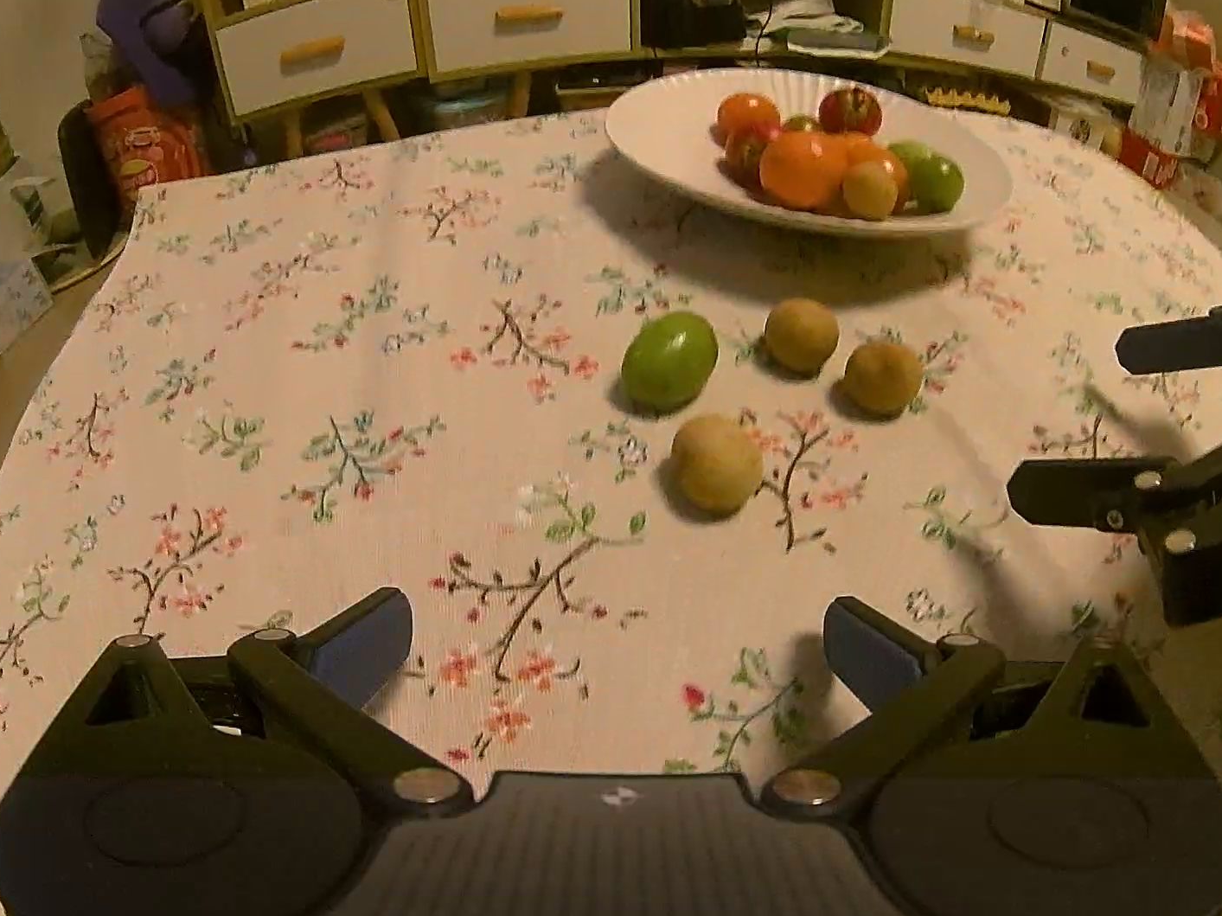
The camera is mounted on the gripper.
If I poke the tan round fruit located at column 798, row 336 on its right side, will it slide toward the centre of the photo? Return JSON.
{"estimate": "yes"}
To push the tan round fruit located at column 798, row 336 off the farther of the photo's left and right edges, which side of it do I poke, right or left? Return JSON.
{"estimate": "right"}
